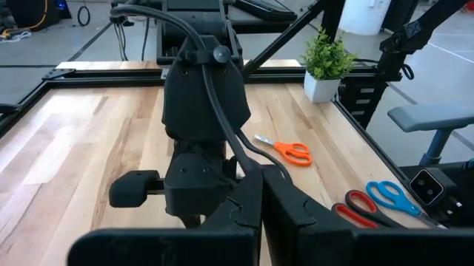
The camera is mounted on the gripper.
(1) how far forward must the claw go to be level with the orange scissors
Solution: 337 millimetres
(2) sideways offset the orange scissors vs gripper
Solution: 103 millimetres right
